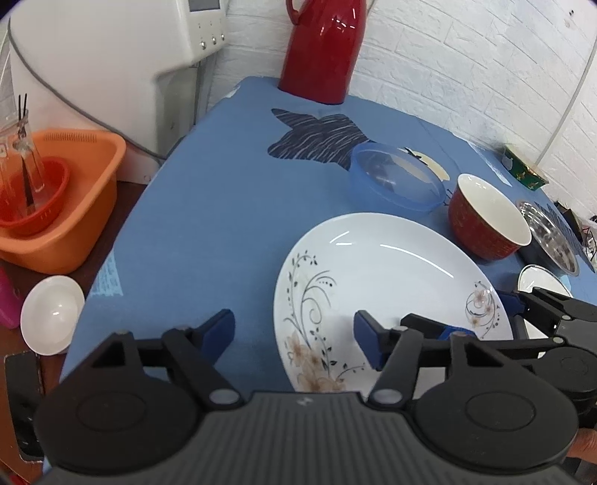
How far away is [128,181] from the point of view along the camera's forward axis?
0.456 m

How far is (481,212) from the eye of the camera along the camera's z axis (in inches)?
11.41

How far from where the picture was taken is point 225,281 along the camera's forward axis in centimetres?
17.6

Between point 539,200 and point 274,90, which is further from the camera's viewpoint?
point 539,200

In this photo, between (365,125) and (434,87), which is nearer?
(365,125)

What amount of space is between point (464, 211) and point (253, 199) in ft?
0.651

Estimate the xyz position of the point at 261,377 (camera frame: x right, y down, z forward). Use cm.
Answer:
(-2.6, 7.1, 14.0)

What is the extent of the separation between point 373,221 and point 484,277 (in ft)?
0.336

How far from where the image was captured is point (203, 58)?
0.349 metres

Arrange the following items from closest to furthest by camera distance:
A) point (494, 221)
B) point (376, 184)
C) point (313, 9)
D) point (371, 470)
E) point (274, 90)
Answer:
point (371, 470)
point (376, 184)
point (494, 221)
point (313, 9)
point (274, 90)

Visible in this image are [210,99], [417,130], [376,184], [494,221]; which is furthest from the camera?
[210,99]

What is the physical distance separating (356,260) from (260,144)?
19.0cm

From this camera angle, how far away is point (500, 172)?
20.67 inches

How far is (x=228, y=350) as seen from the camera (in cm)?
14.6

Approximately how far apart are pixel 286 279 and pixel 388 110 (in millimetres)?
551

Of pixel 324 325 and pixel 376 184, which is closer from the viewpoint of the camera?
pixel 324 325

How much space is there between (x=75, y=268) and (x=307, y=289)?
358 mm

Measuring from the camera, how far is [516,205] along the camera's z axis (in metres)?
0.303

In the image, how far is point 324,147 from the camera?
0.333 m

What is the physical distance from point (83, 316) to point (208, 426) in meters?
0.145

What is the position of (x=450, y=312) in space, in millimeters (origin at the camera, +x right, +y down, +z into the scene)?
(108, 49, 189)

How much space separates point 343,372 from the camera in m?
0.145

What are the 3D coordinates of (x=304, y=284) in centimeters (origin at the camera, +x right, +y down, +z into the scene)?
(-0.2, 2.2, 16.7)
